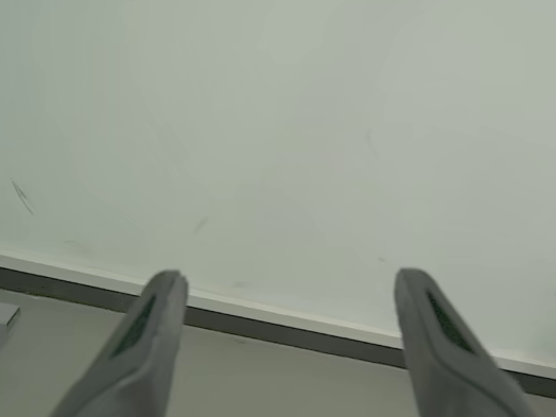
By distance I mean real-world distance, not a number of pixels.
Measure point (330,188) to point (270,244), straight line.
The actual distance between point (330,188) and point (270,244) is close to 124 millimeters.
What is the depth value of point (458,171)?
Point (458,171) sits 706 millimeters from the camera.
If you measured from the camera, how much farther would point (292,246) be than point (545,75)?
Point (292,246) is more remote from the camera than point (545,75) by 115 millimeters.
